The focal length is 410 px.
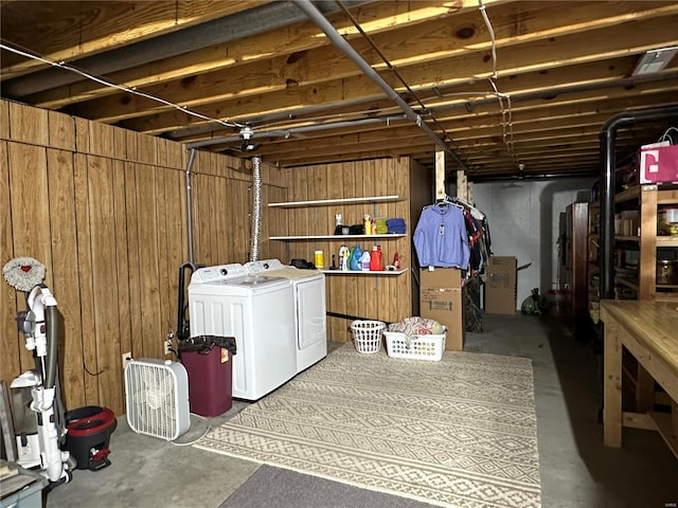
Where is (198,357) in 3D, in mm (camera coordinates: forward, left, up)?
(3043, 1047, -770)

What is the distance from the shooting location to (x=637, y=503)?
204 cm

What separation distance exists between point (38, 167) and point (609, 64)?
3.57m

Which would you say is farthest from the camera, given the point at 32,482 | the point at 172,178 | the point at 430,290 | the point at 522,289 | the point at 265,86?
the point at 522,289

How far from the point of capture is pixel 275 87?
2.45 meters

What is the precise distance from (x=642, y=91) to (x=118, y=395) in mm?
4290

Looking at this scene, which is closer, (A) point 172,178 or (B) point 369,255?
(A) point 172,178

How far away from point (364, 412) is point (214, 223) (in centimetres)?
233

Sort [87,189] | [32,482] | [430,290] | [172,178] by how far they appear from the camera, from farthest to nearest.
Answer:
[430,290], [172,178], [87,189], [32,482]

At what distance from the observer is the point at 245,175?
4.56 meters

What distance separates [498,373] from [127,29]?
12.5 ft

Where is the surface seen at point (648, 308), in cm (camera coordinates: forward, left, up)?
(238, -181, -32)

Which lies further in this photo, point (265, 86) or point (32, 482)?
point (265, 86)

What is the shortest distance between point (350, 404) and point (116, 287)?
2.02 meters

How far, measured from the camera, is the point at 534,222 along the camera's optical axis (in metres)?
6.90

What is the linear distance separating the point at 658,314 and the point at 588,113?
1668 mm

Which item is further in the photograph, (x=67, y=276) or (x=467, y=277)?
(x=467, y=277)

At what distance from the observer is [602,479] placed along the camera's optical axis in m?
2.23

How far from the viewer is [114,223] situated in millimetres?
3107

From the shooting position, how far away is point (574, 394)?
3.39m

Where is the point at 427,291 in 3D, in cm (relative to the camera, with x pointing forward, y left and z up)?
(466, -101, -43)

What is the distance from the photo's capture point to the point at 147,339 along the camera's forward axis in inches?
134

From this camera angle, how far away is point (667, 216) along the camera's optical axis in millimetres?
2812
